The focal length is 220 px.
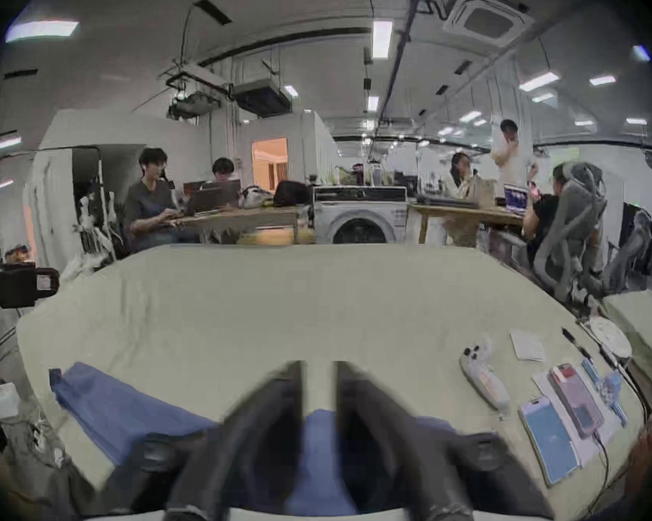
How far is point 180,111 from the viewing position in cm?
404.9

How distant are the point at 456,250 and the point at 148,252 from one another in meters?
1.73

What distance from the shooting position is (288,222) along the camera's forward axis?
1.35m

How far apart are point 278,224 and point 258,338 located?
104.8cm

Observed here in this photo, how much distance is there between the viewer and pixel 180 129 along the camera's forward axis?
421.9 cm

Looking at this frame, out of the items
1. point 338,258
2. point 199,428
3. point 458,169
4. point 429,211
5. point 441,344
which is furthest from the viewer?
point 458,169

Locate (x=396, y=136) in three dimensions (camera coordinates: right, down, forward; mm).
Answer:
(2747, -4780, 7352)

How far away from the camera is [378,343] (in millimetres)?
388

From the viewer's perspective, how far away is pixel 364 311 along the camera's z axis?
499 mm

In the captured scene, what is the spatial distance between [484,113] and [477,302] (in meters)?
7.77

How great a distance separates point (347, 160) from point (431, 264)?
792.8cm

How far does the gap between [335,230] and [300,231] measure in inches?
10.03

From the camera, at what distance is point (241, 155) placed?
5812 millimetres

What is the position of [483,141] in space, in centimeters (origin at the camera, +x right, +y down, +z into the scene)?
(567.9, -430.4, 582.6)

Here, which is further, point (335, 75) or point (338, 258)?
point (335, 75)

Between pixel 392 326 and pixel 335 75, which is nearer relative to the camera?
pixel 392 326

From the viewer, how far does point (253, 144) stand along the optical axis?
5727mm

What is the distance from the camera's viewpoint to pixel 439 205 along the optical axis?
1.26 m

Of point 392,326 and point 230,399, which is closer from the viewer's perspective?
point 230,399

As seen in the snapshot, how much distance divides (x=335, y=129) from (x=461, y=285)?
332.81 inches

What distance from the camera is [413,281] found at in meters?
0.65

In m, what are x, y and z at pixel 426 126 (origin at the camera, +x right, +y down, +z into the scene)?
(3.962, -5.248, 7.037)

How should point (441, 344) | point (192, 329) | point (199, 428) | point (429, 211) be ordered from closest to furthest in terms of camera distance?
1. point (199, 428)
2. point (441, 344)
3. point (192, 329)
4. point (429, 211)
